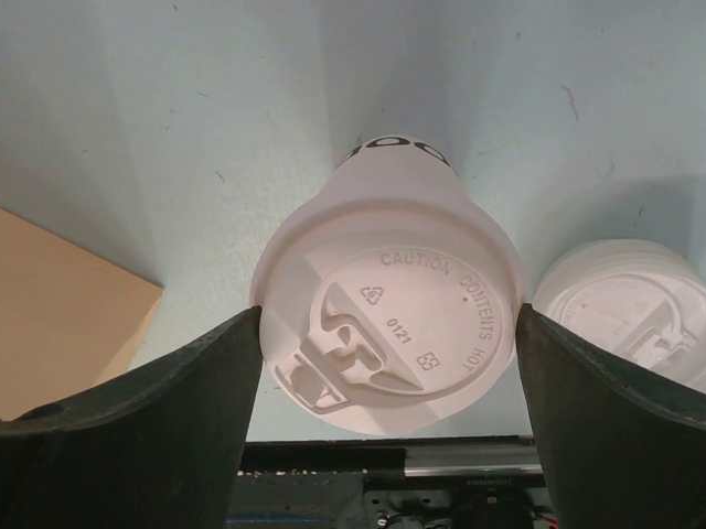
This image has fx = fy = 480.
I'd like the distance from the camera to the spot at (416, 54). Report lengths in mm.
212 mm.
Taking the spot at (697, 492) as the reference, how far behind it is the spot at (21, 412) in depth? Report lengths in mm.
155 mm.
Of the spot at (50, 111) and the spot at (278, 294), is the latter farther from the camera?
No.
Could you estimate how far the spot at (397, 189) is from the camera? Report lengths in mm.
138 mm.
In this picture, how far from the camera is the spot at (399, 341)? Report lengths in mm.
146 mm.
